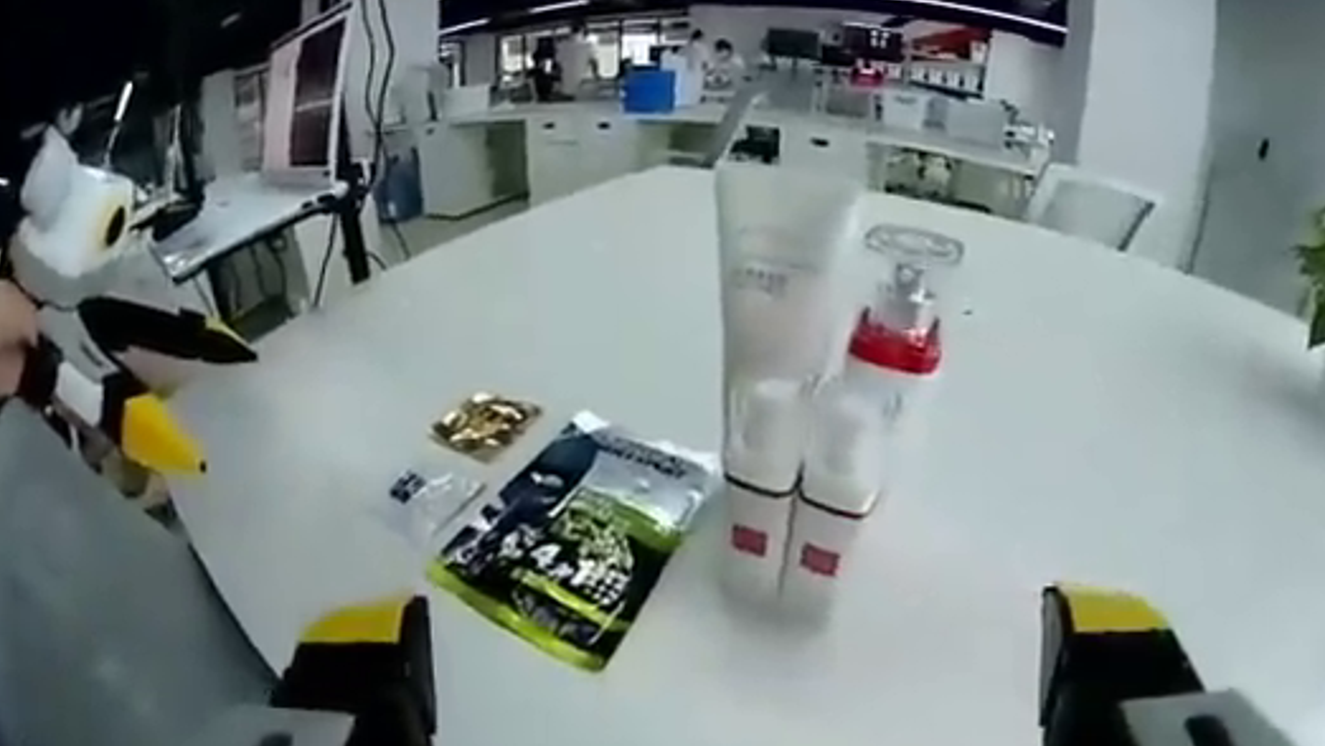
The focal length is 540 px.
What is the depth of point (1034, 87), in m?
4.132
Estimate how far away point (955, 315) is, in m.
0.547
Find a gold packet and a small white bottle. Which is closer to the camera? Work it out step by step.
Gold packet: pixel (483, 425), depth ≈ 35.3 cm
Small white bottle: pixel (838, 488), depth ≈ 18.5 cm
Depths: 18.5 < 35.3
Answer: small white bottle
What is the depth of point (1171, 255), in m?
2.061
